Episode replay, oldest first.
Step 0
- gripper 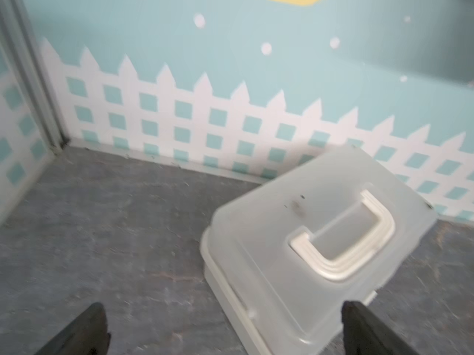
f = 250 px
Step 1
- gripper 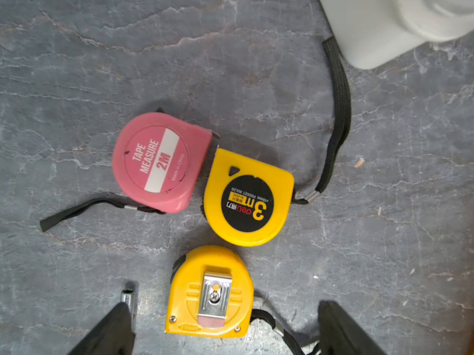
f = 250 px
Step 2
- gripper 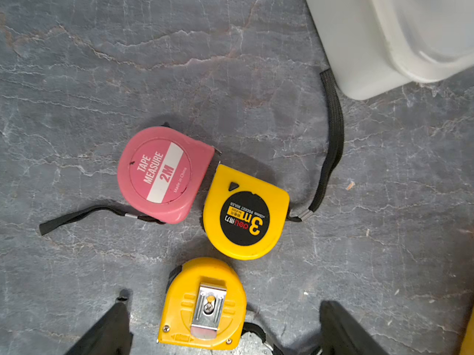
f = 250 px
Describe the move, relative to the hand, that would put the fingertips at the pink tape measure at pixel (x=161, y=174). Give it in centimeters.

4.2 centimetres to the left, 1.4 centimetres up and 9.1 centimetres forward.

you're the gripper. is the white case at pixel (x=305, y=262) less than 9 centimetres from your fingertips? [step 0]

No.

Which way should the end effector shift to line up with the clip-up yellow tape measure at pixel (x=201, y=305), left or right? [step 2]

Left.

